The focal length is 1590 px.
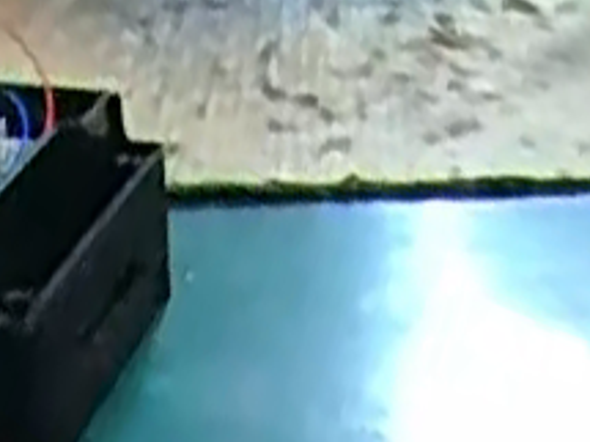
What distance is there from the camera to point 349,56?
2.553 ft

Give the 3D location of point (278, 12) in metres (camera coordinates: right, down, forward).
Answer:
(-0.009, -0.110, 0.852)

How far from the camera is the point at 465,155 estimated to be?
2.204 ft

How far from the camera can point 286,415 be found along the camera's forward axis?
50.3 centimetres

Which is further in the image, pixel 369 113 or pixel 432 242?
pixel 369 113

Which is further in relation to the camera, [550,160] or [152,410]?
[550,160]

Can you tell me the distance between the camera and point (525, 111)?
721 millimetres

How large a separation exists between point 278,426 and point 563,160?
21.5 centimetres

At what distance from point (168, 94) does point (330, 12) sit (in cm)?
14.1

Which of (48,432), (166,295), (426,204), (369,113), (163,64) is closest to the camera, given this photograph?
(48,432)

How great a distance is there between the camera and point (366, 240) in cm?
60.9

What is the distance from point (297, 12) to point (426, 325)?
1.062ft

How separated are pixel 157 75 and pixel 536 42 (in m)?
0.190

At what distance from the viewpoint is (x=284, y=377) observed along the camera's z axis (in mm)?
524

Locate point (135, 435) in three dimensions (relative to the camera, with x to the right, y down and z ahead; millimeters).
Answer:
(-49, 66, 490)

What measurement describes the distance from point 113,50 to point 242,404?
0.333 m

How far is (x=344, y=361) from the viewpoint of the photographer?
538 millimetres

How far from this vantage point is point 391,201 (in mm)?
634

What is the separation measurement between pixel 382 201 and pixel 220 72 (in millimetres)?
159

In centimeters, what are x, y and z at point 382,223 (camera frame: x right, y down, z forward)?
(3.4, 0.1, 62.1)

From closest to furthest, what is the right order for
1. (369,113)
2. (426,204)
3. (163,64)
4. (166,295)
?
(166,295) < (426,204) < (369,113) < (163,64)

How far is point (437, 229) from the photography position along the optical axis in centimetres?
61.5

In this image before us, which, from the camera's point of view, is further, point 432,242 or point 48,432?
point 432,242
